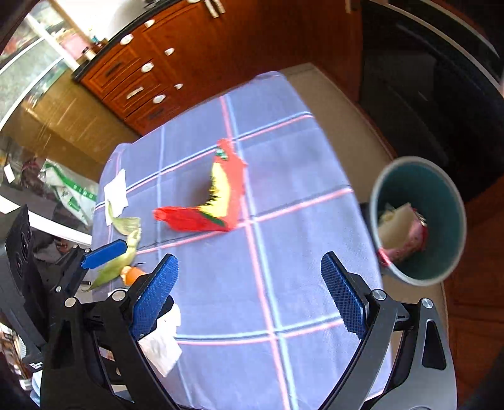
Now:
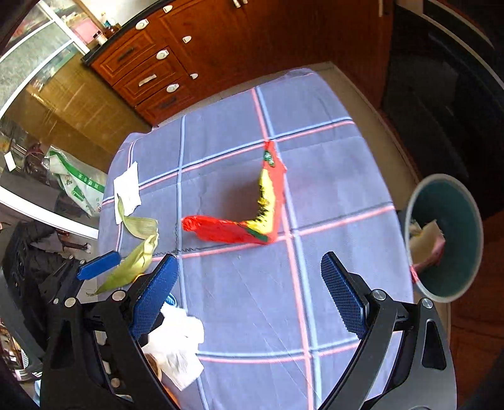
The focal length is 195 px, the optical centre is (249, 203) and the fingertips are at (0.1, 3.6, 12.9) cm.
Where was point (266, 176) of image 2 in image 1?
[217, 168]
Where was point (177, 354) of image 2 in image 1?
[158, 339]
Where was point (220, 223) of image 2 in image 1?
[185, 212]
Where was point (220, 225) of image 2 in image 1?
[185, 215]
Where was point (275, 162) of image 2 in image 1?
[230, 157]
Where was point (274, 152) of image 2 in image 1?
[229, 149]
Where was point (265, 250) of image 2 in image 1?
[228, 236]
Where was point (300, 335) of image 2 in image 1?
[263, 316]
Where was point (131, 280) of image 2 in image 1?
[118, 273]
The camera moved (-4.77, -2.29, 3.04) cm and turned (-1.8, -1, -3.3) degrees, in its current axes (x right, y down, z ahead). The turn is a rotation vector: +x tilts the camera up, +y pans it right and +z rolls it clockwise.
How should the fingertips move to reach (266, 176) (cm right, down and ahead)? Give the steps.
Match in image 1: (217, 168)
Lens distortion: small
Corrected for the turn = (217, 168) rotated by (1.8, 1, 3.3) degrees = (223, 160)
Disparity in x = 223 - 266 = -43 px
Pixels from centre = 223 - 249 = -26 px
Depth = (focal length * move right - pixels from centre * move ahead) / disparity = (195 * (-4.77) - (-26) * 3.04) / (-43) = (-930.15 - (-79.04)) / (-43) = -851.11 / (-43) = 19.8 cm
Right of the camera = (x - centre x) * depth / focal length = (266 - 249) * 19.8 / 195 = 1.7 cm
Down from the camera = (y - centre y) * depth / focal length = (176 - 203) * 19.8 / 195 = -2.7 cm
From the fingertips = (right, down, depth) - fingertips = (1.7, -2.7, 19.8) - (0.1, 3.6, 12.9) = (1.6, -6.3, 6.9) cm
Between the fingers? no
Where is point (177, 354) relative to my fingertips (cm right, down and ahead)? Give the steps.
Match in image 1: (158, 339)
Lens distortion: too large to triangulate
Estimated depth ≈ 21.5 cm
Right of the camera ≈ -11.1 cm
Down from the camera ≈ 23.2 cm
From the fingertips = (right, down, depth) - fingertips = (-11.1, 23.2, 21.5) - (0.1, 3.6, 12.9) = (-11.2, 19.6, 8.6) cm
Between the fingers? no
